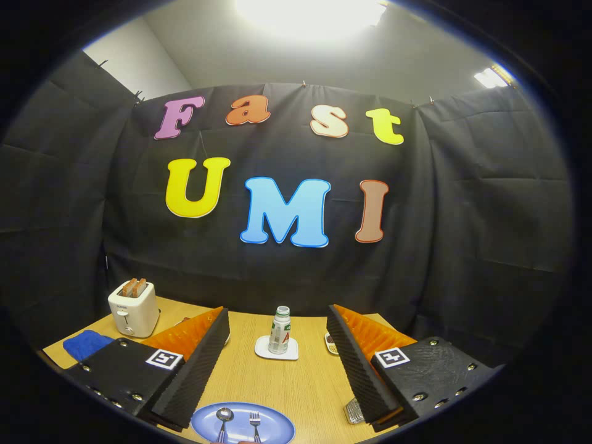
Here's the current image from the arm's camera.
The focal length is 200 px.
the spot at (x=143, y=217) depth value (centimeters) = 69.1
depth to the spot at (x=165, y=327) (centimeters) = 47.4
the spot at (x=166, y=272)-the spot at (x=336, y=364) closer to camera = spot at (x=336, y=364)
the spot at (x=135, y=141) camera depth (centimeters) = 67.7
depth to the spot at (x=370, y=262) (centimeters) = 77.3
